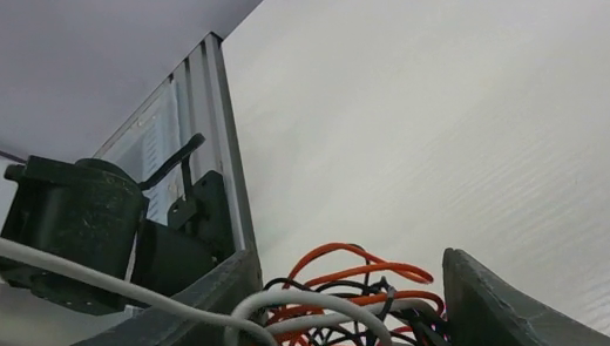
The point at (143, 265) — depth?
[A] 0.198 metres [B] 0.063 metres [C] 0.112 metres [D] 0.350 metres
[D]
camera-to-point at (62, 110) minus camera-to-point at (541, 224)?
[A] 0.258 metres [B] 0.653 metres [C] 1.038 metres [D] 0.410 metres
[D]
Camera distance of the point at (573, 219)?
[A] 0.231 metres [B] 1.061 metres [C] 0.108 metres [D] 0.495 metres
[A]
depth of the point at (231, 328)
[A] 0.115 metres [B] 0.213 metres
[A]
Is the distance from the camera to the point at (536, 62) greater than the distance to the point at (320, 60)?
[A] Yes [B] No
[B]
